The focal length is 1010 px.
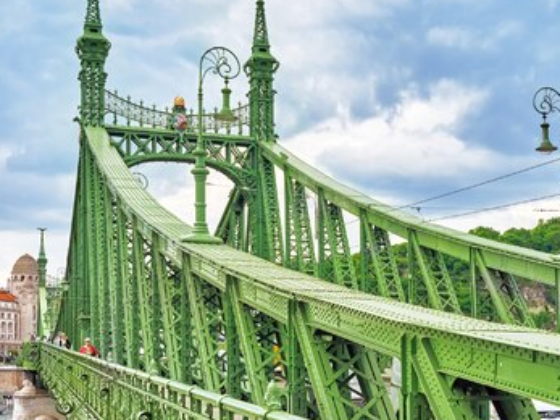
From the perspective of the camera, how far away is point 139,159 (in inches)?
1162

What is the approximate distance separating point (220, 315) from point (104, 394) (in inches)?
87.6

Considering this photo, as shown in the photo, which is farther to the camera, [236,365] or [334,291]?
[236,365]

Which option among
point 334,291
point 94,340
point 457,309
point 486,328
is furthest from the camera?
point 94,340

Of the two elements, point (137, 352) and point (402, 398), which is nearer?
point (402, 398)

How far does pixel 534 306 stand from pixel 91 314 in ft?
165

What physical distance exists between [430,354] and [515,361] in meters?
1.15

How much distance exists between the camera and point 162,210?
2155cm

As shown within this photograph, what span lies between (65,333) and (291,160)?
2365cm

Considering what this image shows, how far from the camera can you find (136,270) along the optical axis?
20428 mm

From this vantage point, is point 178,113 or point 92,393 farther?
point 178,113

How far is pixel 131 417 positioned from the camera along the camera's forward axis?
12.0 m

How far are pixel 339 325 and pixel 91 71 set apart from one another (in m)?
22.0

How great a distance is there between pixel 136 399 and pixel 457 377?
5084mm

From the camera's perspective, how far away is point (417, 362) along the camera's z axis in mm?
8329

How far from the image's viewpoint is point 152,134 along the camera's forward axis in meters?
29.7

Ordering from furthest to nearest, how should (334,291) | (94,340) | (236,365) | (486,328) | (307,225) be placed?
1. (94,340)
2. (307,225)
3. (236,365)
4. (334,291)
5. (486,328)

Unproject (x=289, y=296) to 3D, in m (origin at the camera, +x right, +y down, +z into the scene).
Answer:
(0.11, 0.95, 11.10)

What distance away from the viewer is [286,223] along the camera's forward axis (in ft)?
88.5

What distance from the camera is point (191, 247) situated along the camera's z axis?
1590cm

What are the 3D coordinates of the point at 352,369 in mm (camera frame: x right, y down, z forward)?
(855, 1871, 11900)

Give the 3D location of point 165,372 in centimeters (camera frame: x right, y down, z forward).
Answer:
(-232, 329, 2061)

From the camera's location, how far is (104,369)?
1640 cm
